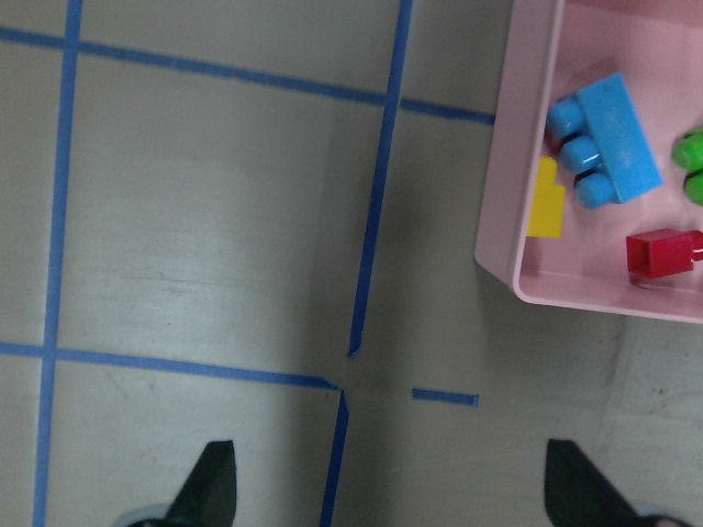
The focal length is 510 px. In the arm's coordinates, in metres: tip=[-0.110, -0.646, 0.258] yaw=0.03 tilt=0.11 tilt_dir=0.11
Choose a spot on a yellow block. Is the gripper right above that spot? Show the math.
Yellow block: pixel (550, 194)
Spot straight below the gripper: (337, 302)
Offset right in the image ~ 0.148 m
Offset up in the image ~ 0.083 m
Image right, in the arm's axes = (cos(yaw), sin(yaw)) = (cos(0.03), sin(0.03)) = (1.000, 0.030)
Image up, in the arm's axes = (-sin(yaw), cos(yaw)) = (-0.030, 1.000)
Move = offset right * image right + offset up * image up = 0.148 * (1.000, 0.030) + 0.083 * (-0.030, 1.000) = (0.146, 0.087) m
Goal = tip + move = (-0.110, -0.646) + (0.146, 0.087) = (0.036, -0.559) m
Distance to move = sqrt(0.146**2 + 0.087**2) = 0.170 m
Lined up (within 0.02 m)? 0.170 >= 0.02, so no
